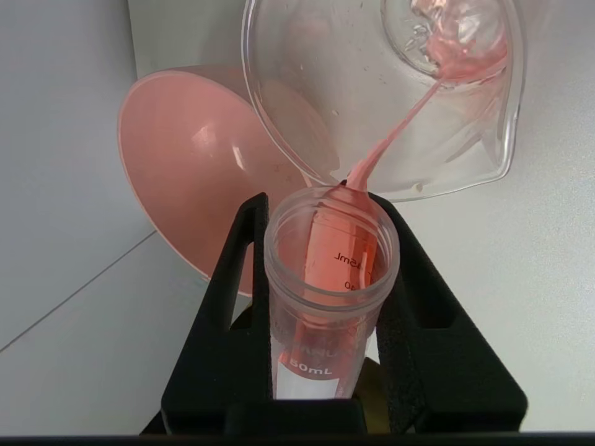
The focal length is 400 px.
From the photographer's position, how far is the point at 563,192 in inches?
8.17

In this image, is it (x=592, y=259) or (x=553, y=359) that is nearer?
(x=592, y=259)

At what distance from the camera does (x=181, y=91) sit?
0.224 m

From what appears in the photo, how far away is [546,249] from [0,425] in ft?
1.524

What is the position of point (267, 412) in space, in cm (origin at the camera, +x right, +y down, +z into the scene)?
(-0.5, 2.9, 6.1)

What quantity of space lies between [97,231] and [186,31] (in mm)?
199

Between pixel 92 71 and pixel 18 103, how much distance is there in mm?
57

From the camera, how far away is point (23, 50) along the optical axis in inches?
9.10

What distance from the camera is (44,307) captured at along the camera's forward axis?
1.129 ft

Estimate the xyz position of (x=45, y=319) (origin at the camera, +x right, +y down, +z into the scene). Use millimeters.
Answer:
(-228, 88, 352)

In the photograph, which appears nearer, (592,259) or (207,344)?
(207,344)

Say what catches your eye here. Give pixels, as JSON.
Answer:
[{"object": "thin red stream", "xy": [374, 157]}, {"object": "beaker", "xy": [461, 136]}]

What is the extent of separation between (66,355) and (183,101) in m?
0.311

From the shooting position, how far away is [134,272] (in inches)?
17.46

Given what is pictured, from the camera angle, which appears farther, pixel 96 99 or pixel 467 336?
pixel 96 99

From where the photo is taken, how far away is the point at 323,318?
0.293ft

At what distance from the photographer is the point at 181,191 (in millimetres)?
291

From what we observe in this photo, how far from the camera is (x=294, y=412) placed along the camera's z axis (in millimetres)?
62
